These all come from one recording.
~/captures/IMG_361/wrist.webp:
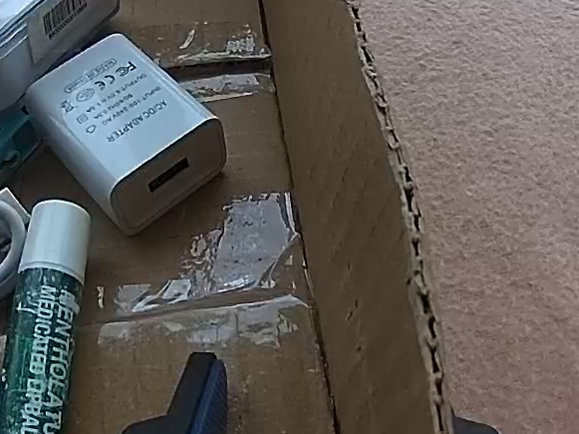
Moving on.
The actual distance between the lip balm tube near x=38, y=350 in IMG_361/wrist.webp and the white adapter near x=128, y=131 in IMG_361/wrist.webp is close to 2.3 inches.
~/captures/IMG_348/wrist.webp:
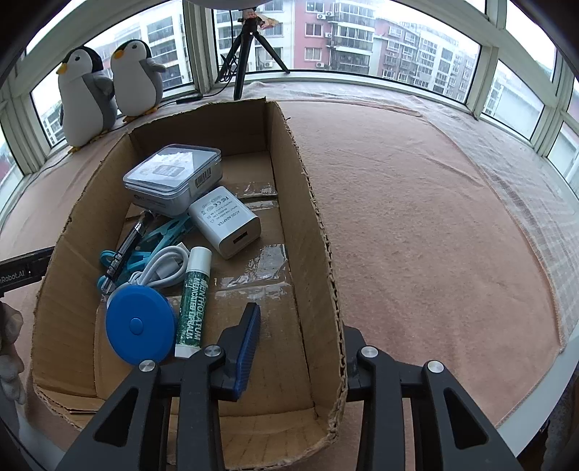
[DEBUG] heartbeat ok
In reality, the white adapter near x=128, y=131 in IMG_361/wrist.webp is 1.4 inches wide.
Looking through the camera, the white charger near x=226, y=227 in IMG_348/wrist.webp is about 5.6 inches away.
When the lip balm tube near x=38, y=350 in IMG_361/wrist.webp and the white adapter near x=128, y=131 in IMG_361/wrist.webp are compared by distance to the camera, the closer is the lip balm tube.
